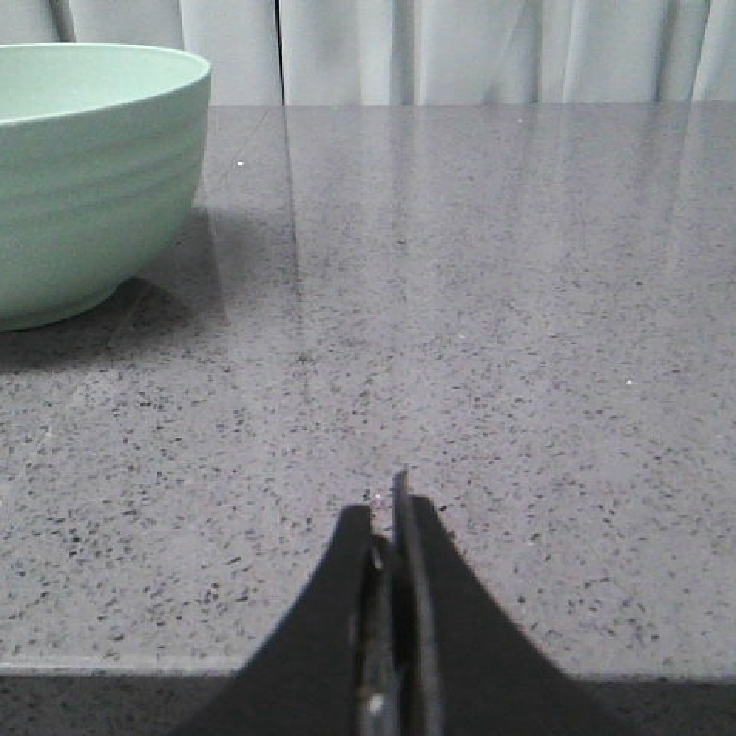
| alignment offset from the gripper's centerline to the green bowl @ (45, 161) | left 11.5 cm and up 4.1 cm |
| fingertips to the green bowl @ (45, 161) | 20.6 cm |
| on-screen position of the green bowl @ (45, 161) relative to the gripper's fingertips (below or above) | above |
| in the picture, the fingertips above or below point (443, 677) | above |
